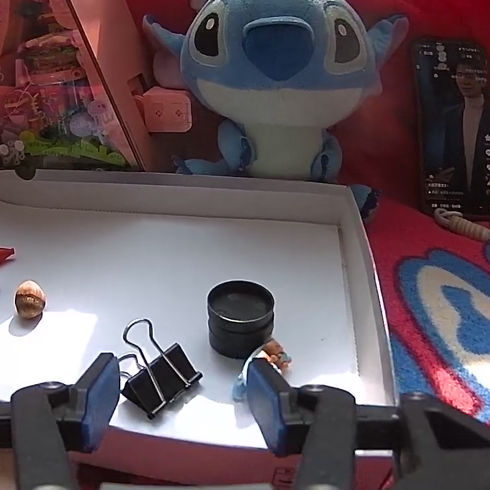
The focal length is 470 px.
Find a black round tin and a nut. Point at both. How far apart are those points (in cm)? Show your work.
Black round tin: at (240, 317), depth ≈ 22.7 cm
Nut: at (29, 298), depth ≈ 25.0 cm
Gap in the image plane ≈ 11.5 cm
Depth gap = 25.0 − 22.7 = 2.3 cm
Total distance = √(gap in the image plane² + depth gap²) = √(11.5² + 2.3²) = 11.7 cm
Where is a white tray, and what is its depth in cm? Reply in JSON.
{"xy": [168, 192], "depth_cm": 35.0}
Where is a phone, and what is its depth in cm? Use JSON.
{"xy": [458, 123], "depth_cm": 35.0}
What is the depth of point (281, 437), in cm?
8.9
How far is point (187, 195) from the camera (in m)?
0.348
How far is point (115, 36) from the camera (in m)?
0.351
